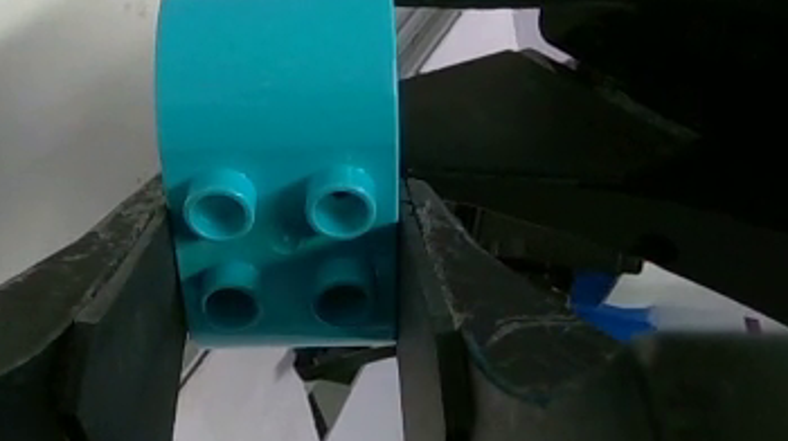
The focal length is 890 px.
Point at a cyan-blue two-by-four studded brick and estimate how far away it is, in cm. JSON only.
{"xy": [280, 149], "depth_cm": 12.5}
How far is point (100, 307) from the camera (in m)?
0.090
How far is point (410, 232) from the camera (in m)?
0.117
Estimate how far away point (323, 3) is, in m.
0.128
